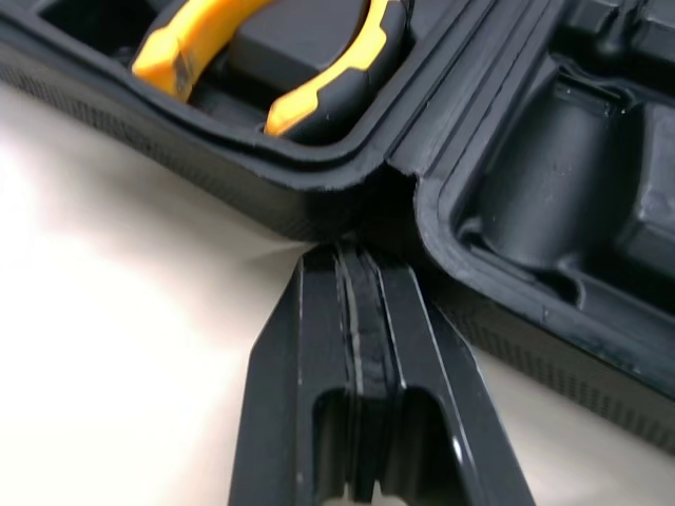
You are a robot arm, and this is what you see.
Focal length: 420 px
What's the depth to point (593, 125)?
Around 4 in.
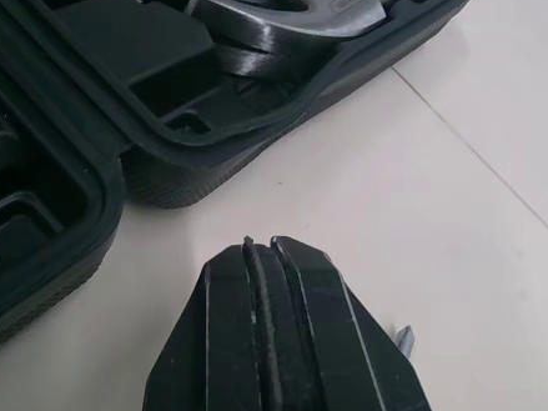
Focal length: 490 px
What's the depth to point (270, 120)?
Around 5 in.
